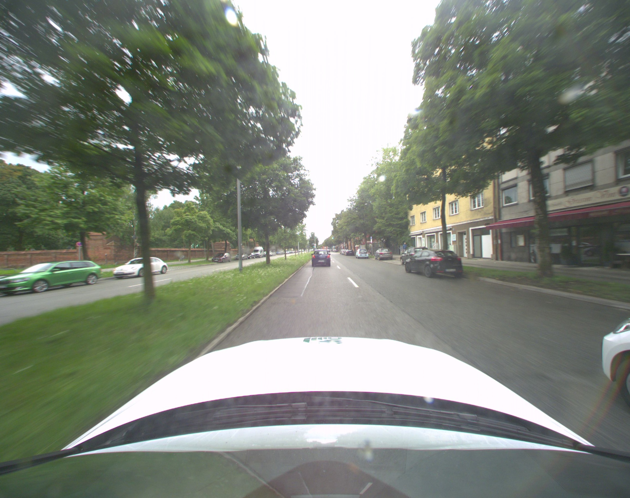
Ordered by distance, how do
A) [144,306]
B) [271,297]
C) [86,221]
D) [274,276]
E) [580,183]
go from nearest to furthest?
1. [144,306]
2. [271,297]
3. [274,276]
4. [580,183]
5. [86,221]

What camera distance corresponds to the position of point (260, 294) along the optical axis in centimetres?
715

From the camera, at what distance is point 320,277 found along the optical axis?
40.3ft

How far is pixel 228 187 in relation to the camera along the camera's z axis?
8.66 metres

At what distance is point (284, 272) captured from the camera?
40.6 ft

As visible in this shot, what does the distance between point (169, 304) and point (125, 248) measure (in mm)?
34333

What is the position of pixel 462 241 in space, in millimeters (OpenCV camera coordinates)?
(14478, -633, 23848)

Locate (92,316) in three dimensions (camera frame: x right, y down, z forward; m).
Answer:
(-4.77, 1.42, 4.96)

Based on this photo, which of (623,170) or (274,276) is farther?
(623,170)

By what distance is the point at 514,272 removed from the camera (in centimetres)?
1053

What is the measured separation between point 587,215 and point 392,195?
9662 millimetres

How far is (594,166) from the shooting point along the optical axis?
12189 mm

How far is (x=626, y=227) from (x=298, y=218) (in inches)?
665

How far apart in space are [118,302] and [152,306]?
193cm

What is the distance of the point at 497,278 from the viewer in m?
10.2

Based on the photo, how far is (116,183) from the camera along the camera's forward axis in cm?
744

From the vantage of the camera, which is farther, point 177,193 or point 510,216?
point 510,216

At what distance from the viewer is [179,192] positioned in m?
7.57

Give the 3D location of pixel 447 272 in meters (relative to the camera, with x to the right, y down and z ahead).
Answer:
(6.42, 1.24, 11.85)

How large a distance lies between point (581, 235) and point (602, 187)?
2.57 metres

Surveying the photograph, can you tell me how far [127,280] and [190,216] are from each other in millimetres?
15599

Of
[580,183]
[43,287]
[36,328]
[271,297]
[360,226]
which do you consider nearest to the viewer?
[36,328]

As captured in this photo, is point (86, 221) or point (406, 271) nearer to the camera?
point (406, 271)
